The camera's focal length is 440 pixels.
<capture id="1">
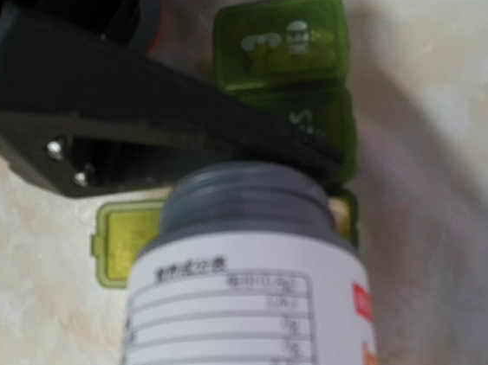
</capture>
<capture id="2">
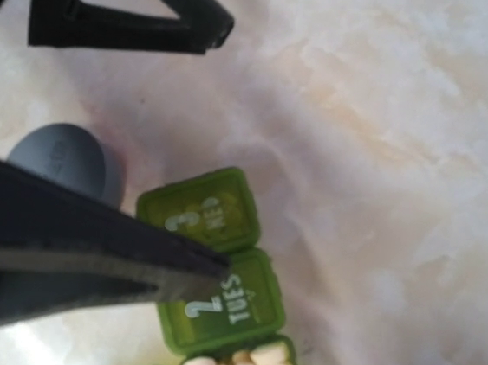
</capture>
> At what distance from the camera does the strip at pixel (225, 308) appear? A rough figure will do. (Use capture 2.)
approximately 14 cm
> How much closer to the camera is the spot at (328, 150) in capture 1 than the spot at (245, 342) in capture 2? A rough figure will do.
4 cm
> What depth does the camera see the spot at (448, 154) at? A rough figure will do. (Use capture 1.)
approximately 13 cm
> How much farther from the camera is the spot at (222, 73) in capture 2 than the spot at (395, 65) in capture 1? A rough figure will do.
5 cm
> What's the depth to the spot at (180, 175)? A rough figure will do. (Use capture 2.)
approximately 18 cm
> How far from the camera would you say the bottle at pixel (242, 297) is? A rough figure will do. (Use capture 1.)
approximately 7 cm
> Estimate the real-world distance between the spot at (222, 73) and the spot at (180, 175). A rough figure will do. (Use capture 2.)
approximately 5 cm
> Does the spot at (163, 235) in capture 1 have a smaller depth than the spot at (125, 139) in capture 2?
yes
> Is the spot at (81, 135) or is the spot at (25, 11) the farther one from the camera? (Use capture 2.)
the spot at (25, 11)
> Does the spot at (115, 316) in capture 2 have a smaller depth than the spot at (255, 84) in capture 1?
no
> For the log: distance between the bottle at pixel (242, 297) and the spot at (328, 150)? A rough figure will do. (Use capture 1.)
approximately 4 cm
